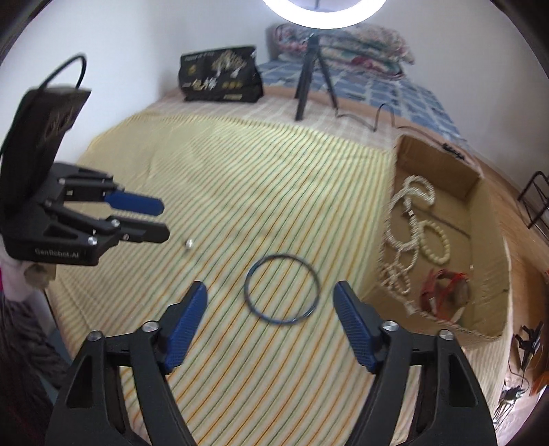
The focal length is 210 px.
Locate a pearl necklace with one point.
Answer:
(404, 233)

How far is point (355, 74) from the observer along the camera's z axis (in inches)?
30.12

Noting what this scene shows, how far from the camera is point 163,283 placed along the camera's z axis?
188 millimetres

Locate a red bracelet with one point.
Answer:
(445, 288)

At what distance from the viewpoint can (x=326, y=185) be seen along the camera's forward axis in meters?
0.259

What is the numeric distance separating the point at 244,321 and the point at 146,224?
0.113m

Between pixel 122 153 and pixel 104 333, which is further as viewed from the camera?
pixel 122 153

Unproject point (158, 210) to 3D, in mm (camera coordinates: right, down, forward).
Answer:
(-104, -17, 178)

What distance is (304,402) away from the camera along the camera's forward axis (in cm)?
12.4

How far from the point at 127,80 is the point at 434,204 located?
2.504 feet

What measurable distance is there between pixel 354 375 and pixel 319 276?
0.324 feet

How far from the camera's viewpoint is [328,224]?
222 millimetres

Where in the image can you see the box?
(487, 246)

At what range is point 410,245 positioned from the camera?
0.189 meters

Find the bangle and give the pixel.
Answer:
(282, 288)

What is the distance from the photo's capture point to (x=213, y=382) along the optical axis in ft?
0.443

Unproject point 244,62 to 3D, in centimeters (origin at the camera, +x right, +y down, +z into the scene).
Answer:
(-6.0, -38.0, 37.4)

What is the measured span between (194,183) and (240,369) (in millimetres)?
230

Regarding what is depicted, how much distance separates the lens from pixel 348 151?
0.304 m

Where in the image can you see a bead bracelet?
[435,242]

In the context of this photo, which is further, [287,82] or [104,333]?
[287,82]

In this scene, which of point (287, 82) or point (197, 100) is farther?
point (287, 82)
